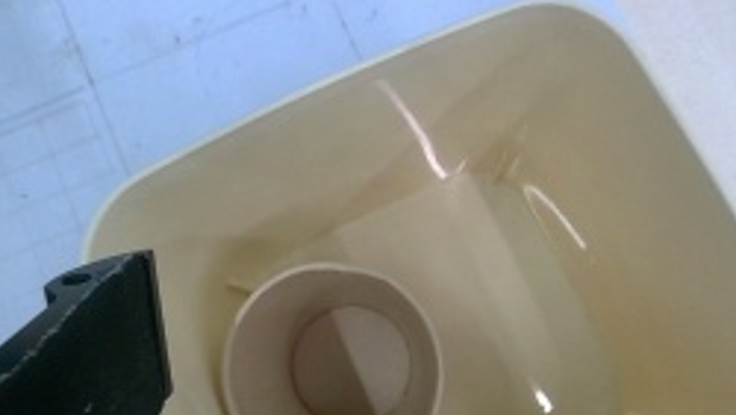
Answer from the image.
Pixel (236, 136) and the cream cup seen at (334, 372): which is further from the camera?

The cream cup seen at (334, 372) is the farther one.

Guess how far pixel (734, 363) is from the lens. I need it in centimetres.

Pixel (734, 363) sits about 17.4 centimetres away.

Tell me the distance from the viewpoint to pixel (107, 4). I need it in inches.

13.2 inches, roughly.

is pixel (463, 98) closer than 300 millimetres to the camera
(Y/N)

Y

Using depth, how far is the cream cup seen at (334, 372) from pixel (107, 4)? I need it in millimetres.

Around 218 millimetres, point to point.

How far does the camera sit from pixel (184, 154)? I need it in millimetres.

The depth is 165 millimetres.

